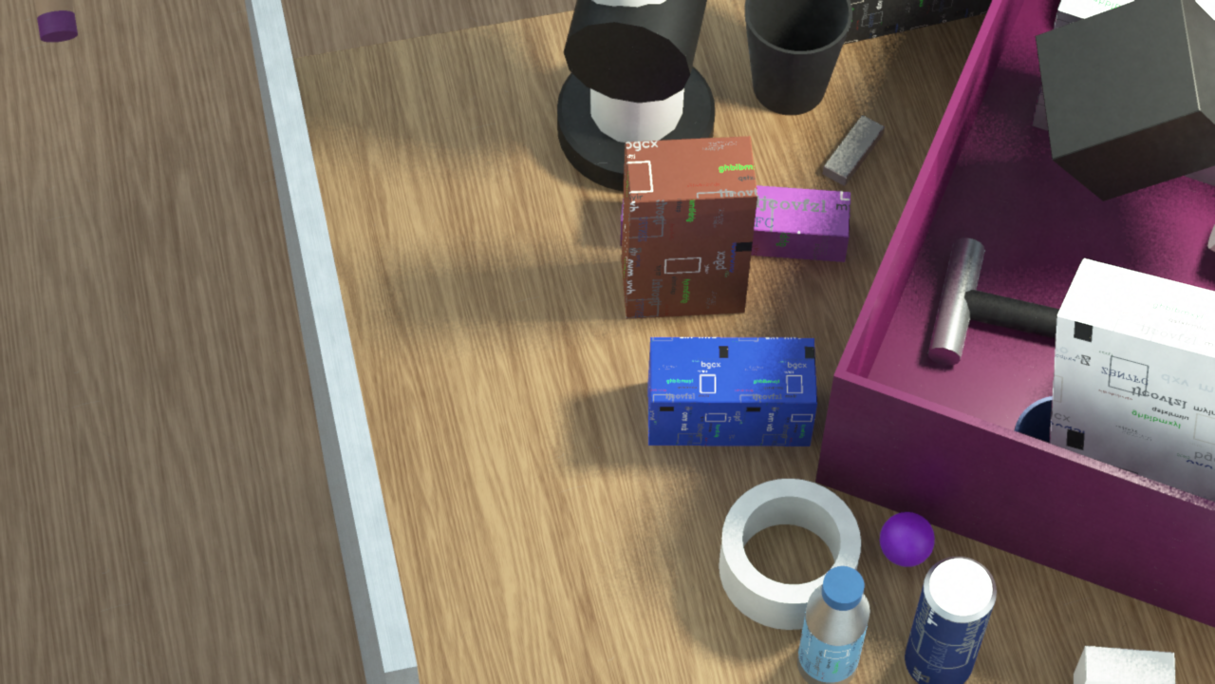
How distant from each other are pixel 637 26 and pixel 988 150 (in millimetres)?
379

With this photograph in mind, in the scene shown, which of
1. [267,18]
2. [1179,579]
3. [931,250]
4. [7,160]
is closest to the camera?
[267,18]

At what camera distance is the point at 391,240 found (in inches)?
86.23

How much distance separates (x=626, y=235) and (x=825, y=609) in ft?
1.198

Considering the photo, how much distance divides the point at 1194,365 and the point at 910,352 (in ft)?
1.088

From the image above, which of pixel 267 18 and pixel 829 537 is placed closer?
pixel 267 18

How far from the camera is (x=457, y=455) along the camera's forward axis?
208.6cm

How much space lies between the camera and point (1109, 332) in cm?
186.5

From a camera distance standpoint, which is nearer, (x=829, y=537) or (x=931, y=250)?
(x=829, y=537)

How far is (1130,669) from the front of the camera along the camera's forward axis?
1.938m

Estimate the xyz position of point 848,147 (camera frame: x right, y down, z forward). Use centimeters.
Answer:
(20.7, -16.7, 222.9)

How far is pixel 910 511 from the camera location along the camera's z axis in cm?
205.5

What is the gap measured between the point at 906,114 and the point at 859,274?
0.172 meters

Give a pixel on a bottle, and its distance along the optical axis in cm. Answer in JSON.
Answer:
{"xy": [833, 628], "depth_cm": 189.7}

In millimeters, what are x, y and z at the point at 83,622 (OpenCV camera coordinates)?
(-581, 311, 2870)

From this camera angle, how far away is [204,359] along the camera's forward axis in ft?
9.988

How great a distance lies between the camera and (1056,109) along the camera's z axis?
201.6cm

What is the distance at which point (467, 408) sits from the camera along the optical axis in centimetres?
210.8
